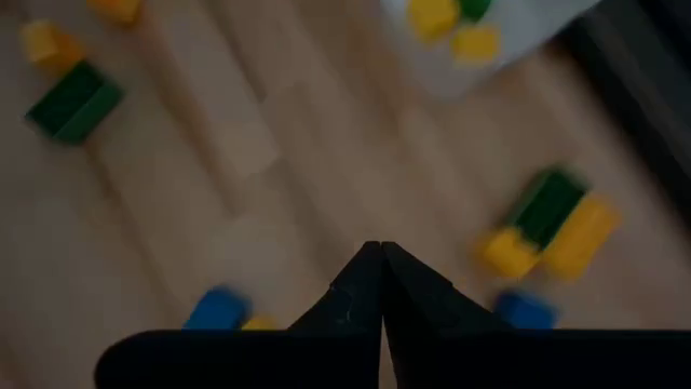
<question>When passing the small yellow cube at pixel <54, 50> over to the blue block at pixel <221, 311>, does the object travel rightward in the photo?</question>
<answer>yes</answer>
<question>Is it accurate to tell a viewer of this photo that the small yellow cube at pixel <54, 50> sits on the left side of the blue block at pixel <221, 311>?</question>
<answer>yes</answer>
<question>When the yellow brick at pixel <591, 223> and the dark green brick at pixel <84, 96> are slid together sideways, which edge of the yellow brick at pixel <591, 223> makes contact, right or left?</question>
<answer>left</answer>
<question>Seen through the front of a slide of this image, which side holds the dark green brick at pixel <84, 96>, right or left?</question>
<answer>left</answer>
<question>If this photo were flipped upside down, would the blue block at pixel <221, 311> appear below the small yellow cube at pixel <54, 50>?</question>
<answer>no</answer>
